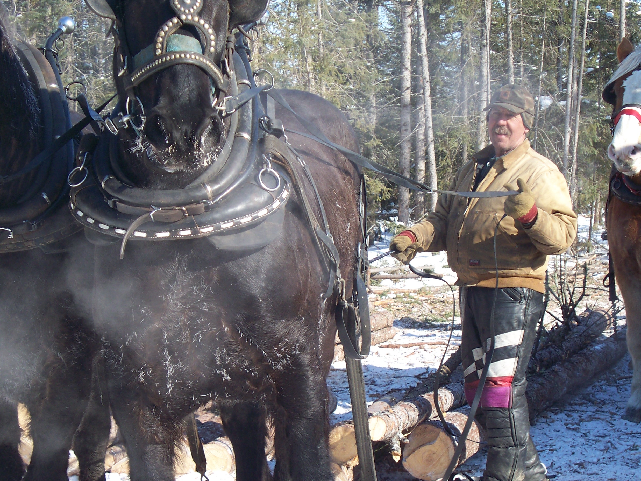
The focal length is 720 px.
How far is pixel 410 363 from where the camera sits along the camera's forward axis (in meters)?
7.35

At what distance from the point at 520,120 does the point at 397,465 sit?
2.35 metres

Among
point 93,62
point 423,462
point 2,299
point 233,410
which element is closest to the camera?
point 2,299

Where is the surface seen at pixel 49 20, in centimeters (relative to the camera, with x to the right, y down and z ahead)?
(-813, -657, 2185)

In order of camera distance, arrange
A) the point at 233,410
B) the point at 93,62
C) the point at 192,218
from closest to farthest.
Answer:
the point at 192,218, the point at 233,410, the point at 93,62

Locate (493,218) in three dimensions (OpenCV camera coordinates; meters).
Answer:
(0.98, -0.13, 4.12)

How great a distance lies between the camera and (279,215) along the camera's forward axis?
2.44 m

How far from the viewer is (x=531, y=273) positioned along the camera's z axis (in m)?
4.15

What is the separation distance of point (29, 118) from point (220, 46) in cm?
121

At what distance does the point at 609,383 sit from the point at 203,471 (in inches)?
189

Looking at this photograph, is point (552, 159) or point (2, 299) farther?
point (552, 159)

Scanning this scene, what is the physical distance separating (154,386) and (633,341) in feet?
15.0

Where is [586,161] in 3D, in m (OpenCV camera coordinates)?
(10.23, -3.04, 27.89)

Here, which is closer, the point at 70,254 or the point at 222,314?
the point at 222,314

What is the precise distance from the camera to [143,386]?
2.40 metres

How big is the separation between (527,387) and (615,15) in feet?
88.7

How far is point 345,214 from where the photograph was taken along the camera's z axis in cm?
384

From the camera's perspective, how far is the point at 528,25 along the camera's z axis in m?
28.1

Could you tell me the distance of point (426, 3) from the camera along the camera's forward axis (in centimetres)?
2417

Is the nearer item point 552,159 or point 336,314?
point 336,314

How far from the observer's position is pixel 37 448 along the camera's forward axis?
111 inches

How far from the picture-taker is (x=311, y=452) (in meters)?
2.57

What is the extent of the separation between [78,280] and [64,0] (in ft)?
74.8
